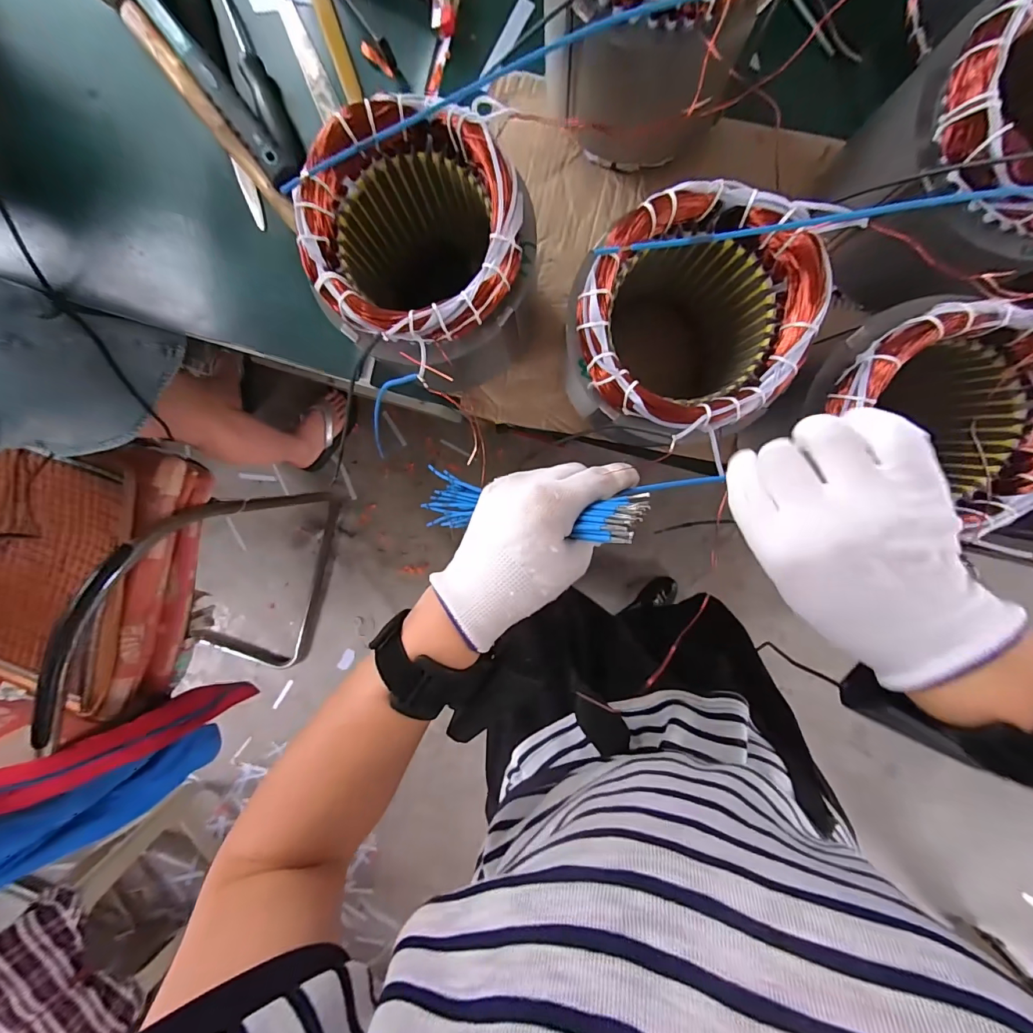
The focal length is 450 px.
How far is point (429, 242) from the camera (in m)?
0.263
